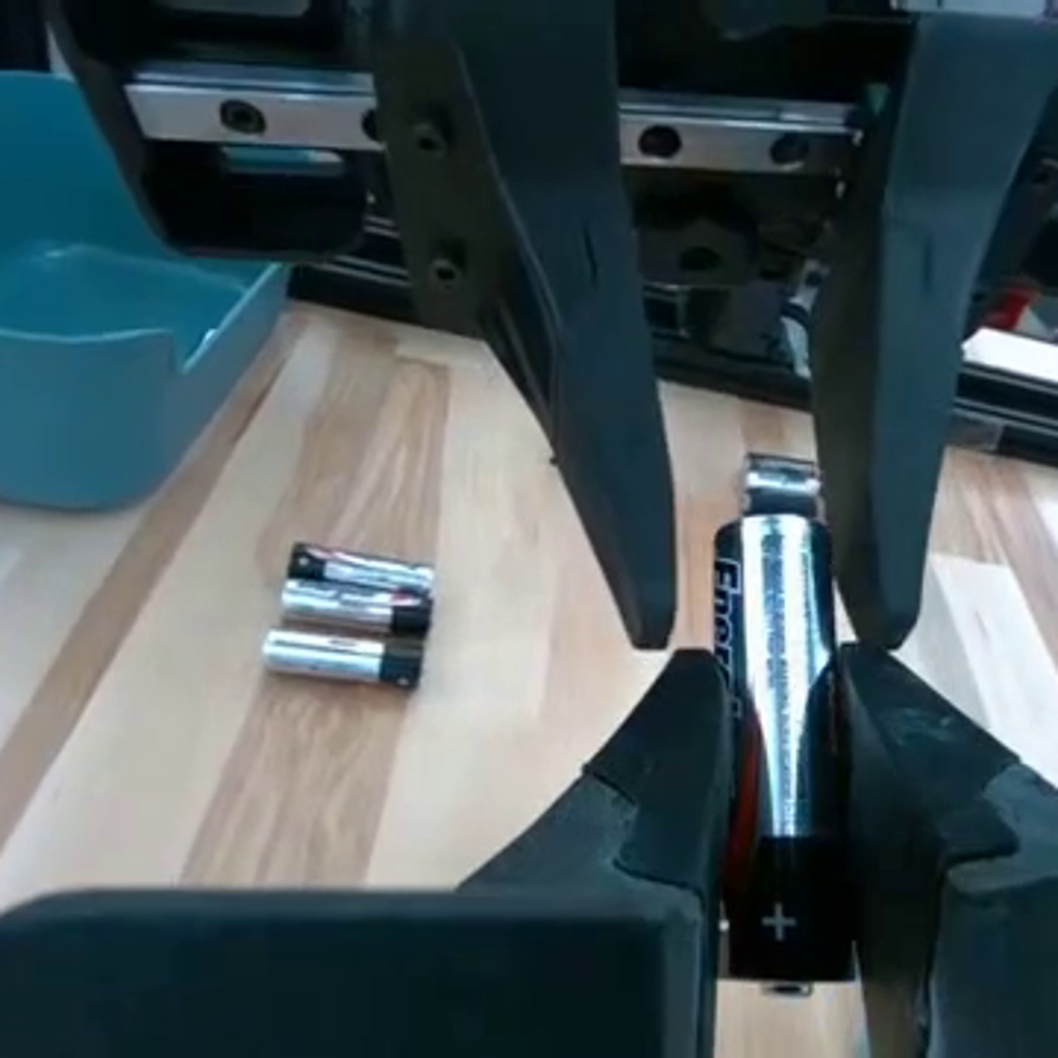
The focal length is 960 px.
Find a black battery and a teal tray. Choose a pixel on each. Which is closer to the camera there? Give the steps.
Black battery: pixel (783, 877), depth ≈ 9.3 cm
Teal tray: pixel (1, 354), depth ≈ 27.8 cm
Compare the depths: 9.3 < 27.8
Closer: black battery
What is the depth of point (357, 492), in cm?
38.2
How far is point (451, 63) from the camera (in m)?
0.11
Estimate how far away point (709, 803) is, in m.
0.07
